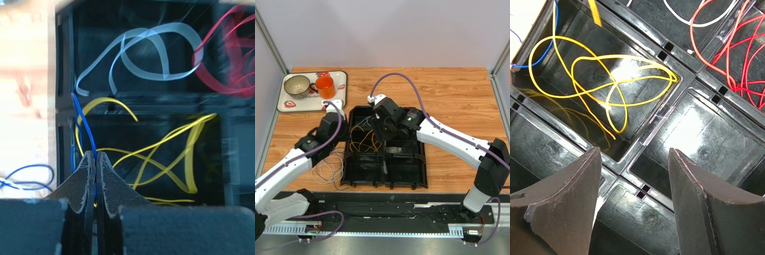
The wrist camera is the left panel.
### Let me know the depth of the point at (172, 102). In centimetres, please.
23.3 centimetres

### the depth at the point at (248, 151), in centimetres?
35.1 centimetres

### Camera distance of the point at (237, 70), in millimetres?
358 millimetres

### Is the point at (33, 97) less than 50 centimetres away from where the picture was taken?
yes

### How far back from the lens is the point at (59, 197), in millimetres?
76 millimetres

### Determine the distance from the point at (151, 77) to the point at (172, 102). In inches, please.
3.6 inches

